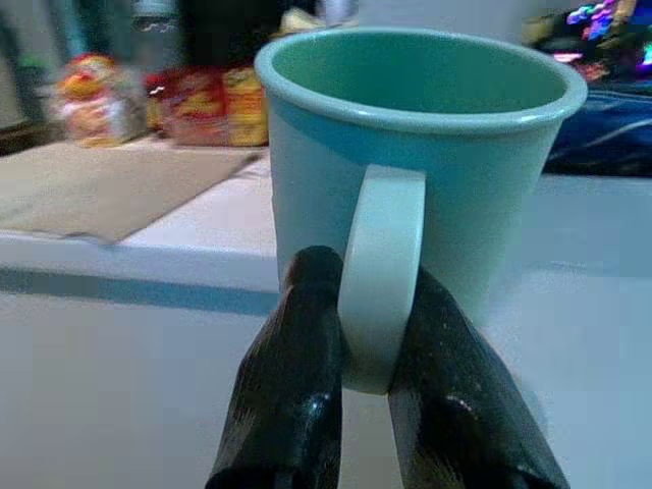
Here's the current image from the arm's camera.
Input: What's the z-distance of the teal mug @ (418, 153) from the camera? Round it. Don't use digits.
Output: Eight centimetres
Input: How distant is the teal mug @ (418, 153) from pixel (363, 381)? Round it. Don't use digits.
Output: Five centimetres
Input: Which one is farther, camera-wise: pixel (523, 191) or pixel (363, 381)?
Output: Pixel (523, 191)
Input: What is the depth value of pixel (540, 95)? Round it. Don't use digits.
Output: Twelve centimetres
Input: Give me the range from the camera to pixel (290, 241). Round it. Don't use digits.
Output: Thirteen centimetres
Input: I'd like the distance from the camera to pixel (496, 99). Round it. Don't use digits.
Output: Fourteen centimetres
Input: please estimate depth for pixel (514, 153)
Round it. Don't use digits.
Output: Nine centimetres
